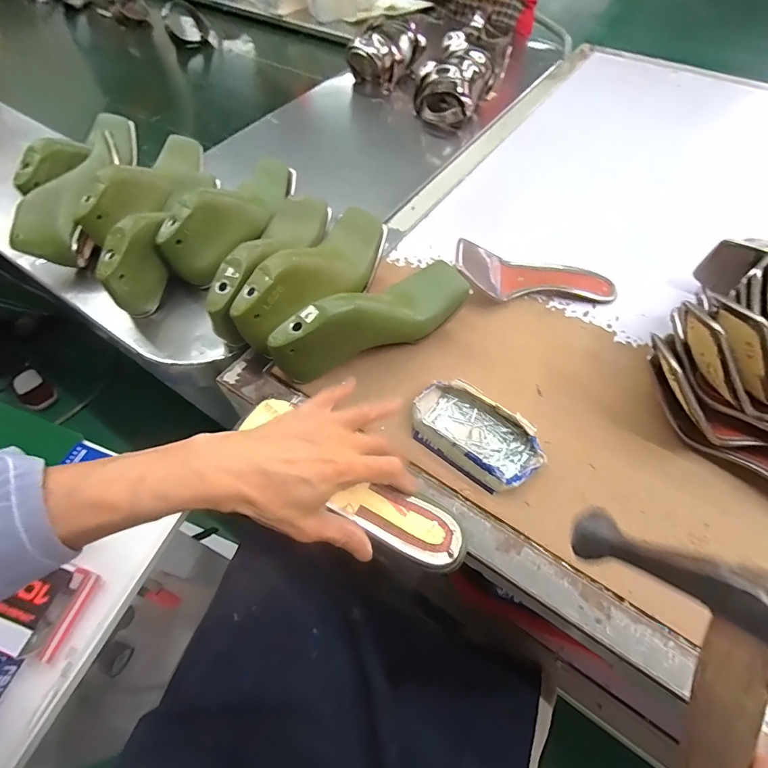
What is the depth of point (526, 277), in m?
0.499
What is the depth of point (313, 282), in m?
0.460
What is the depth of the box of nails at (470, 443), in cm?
42.2
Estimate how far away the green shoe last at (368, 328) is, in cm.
45.3
